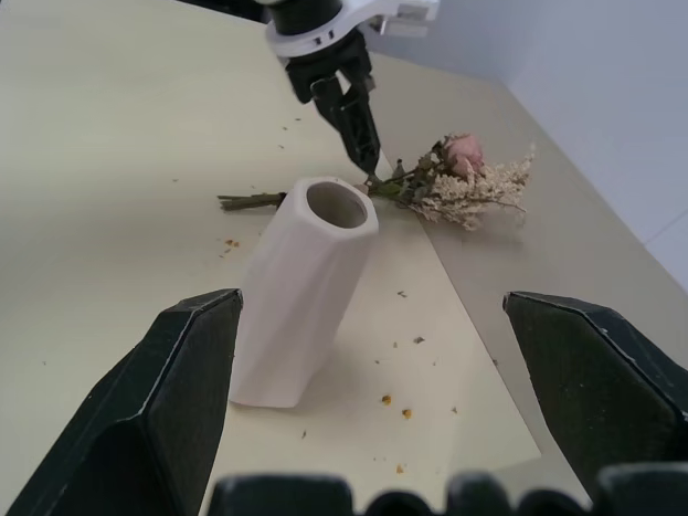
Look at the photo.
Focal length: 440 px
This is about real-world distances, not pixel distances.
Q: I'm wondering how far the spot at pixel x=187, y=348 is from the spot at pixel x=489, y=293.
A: About 41 centimeters.
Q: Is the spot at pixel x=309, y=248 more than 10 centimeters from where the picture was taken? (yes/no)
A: Yes.
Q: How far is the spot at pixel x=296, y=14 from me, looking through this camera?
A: About 28 centimeters.
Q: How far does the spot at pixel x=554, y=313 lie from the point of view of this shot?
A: About 8 centimeters.
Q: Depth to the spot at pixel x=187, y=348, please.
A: About 7 centimeters.
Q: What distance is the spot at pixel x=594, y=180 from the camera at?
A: About 68 centimeters.
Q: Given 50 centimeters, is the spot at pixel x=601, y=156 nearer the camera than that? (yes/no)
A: No.
